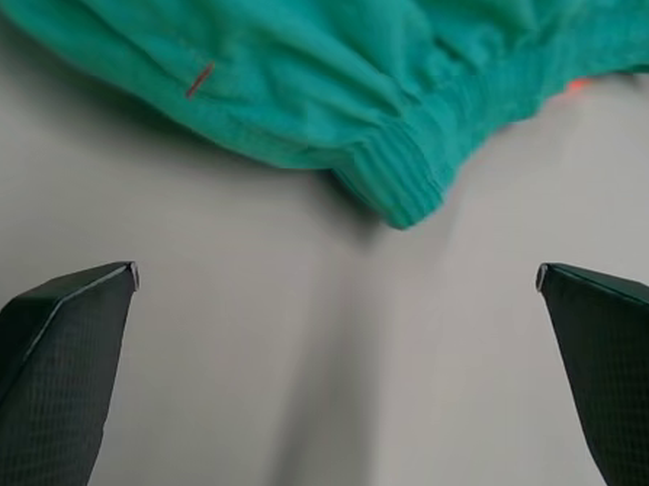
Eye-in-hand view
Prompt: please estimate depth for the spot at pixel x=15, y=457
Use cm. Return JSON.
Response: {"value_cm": 6}

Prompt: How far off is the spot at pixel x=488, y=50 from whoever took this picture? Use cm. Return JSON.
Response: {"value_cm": 17}

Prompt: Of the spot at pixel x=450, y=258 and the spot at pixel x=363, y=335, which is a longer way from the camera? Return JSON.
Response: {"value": "spot at pixel x=450, y=258"}

